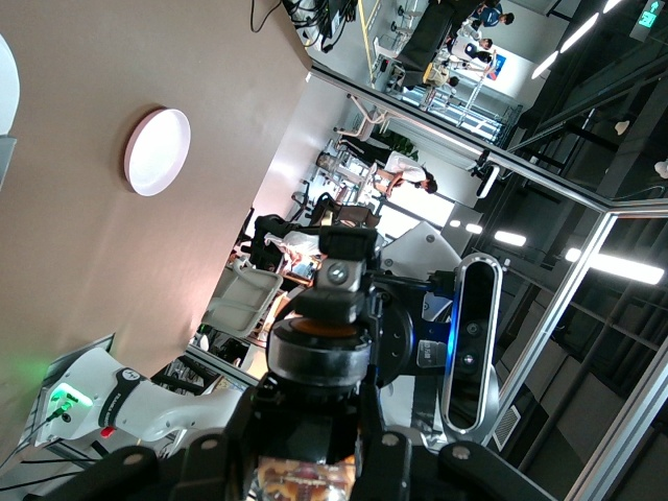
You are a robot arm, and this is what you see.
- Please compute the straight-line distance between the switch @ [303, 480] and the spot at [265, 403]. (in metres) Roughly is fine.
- 0.03 m
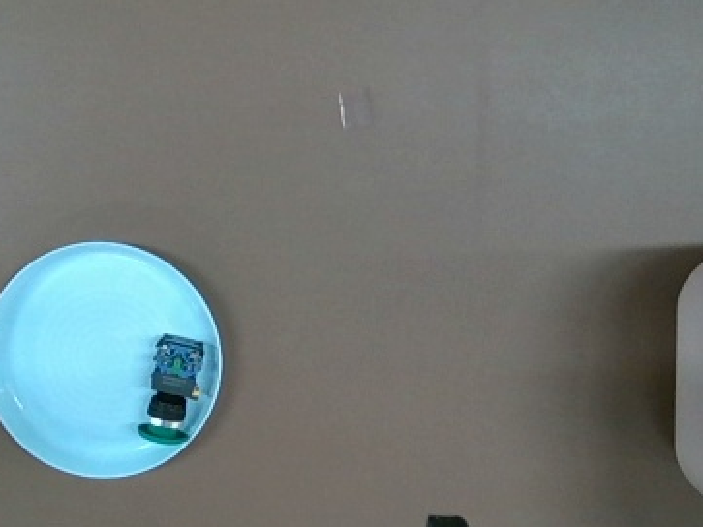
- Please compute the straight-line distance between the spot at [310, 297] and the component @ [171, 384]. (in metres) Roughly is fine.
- 0.13 m
